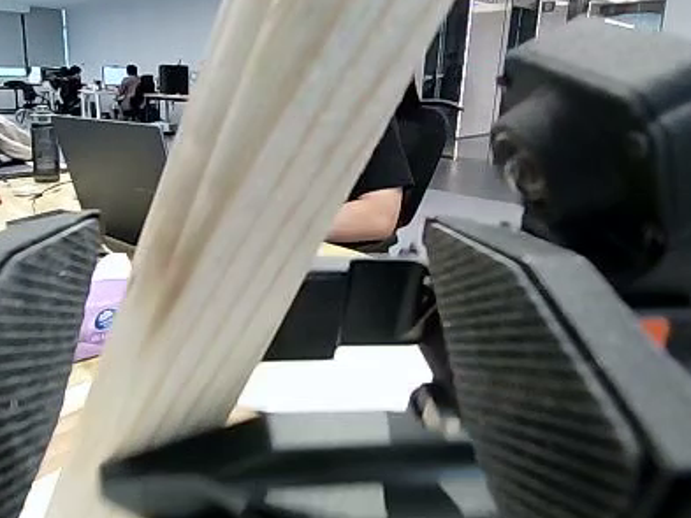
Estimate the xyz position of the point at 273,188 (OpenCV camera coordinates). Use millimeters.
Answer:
(-12, -12, 87)

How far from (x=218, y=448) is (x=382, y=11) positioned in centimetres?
8.2

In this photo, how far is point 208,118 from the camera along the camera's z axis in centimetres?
8.2

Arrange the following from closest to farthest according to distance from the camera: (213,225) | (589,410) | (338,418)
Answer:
(589,410) → (213,225) → (338,418)

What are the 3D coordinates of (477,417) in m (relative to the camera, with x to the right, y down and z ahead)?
(0.019, 0.023, 0.085)

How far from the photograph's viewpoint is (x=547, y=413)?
67 millimetres

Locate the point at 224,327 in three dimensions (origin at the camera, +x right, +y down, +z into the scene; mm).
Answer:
(-22, 13, 97)

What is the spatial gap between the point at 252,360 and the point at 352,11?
6.7 cm

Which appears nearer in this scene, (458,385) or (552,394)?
(552,394)

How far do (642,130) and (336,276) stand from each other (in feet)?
0.264

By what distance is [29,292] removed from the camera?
0.224ft

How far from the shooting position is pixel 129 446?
0.099 metres

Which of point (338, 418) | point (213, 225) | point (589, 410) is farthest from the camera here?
point (338, 418)

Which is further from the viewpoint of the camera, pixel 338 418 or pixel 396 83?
pixel 338 418

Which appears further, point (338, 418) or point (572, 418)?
point (338, 418)

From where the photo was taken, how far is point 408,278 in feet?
0.524

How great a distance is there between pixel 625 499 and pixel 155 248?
72 millimetres

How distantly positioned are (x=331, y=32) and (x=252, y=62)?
0.013 meters

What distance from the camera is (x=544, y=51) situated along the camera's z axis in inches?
4.52

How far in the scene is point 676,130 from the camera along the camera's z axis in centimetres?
9.9

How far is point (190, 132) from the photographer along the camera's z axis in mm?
84

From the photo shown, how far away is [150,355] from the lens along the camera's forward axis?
9.3 cm

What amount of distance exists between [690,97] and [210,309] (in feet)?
0.298
